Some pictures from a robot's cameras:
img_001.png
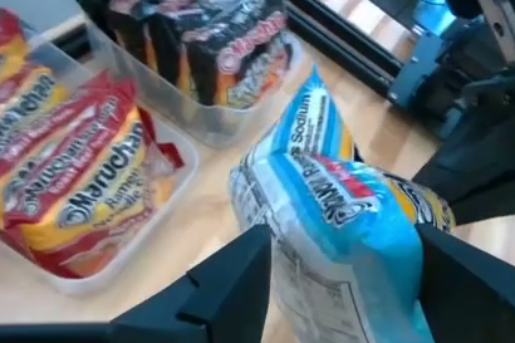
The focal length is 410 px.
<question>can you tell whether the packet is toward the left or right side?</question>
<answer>Left</answer>
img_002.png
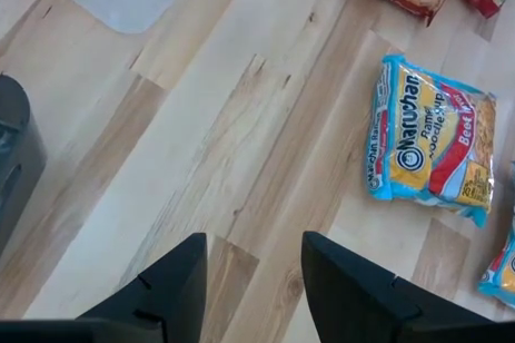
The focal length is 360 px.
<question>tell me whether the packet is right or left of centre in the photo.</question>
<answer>Right</answer>
